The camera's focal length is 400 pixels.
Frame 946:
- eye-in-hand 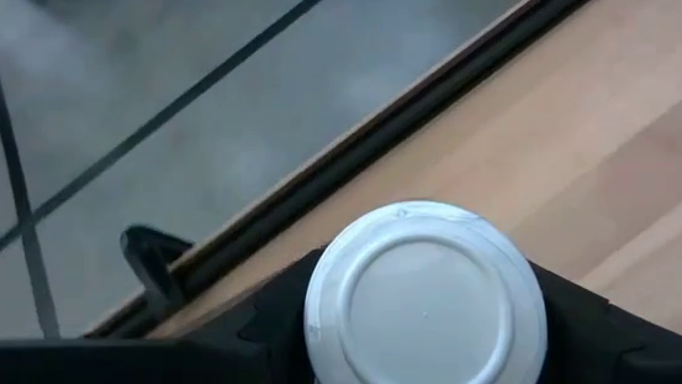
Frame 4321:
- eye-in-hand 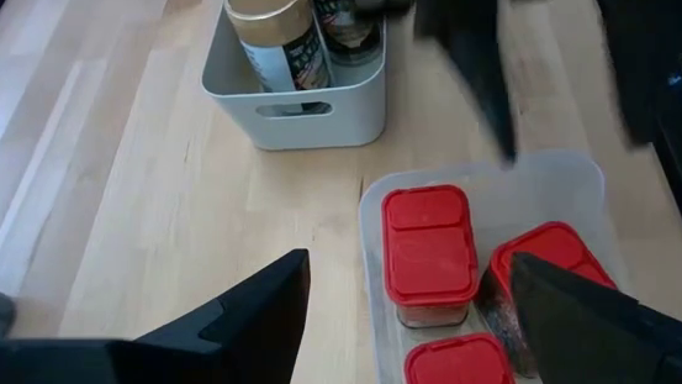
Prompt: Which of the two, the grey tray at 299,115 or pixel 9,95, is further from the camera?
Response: Pixel 9,95.

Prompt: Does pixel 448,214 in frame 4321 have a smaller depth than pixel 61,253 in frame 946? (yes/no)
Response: Yes.

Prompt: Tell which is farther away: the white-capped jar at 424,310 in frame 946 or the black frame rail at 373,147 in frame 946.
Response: The black frame rail.

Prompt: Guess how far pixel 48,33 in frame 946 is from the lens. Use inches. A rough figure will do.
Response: About 90 in.

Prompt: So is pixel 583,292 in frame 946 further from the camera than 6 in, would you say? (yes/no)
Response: No.

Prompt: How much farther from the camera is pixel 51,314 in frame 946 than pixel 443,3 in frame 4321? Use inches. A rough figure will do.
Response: 53 in.

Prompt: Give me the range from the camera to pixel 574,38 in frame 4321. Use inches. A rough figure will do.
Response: About 14 in.

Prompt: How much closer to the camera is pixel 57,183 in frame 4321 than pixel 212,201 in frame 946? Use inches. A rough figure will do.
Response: 41 in.

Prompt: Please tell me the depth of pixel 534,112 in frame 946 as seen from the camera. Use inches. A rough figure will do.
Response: About 11 in.

